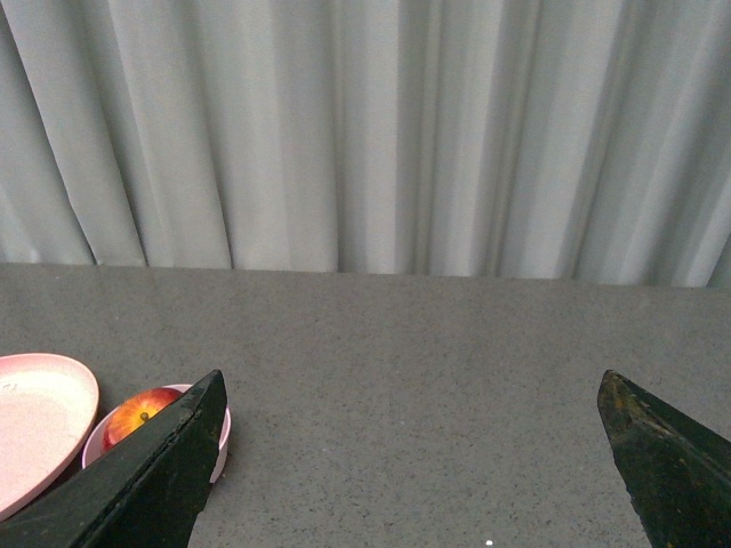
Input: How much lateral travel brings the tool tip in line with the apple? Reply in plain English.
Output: That's 20.3 cm to the left.
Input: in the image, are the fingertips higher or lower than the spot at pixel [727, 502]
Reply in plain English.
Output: The fingertips are higher in the image.
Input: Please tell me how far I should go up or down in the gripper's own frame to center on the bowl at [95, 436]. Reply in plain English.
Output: Just 25.0 cm down.
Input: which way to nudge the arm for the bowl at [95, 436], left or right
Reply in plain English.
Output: Easy: left.
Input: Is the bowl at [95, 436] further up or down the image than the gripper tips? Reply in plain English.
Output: In the image, the bowl at [95, 436] appears further down.
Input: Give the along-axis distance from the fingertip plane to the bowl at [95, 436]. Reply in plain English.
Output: Roughly 19.8 cm ahead of the tips.
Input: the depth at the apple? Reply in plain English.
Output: I'd say 39.4 cm.
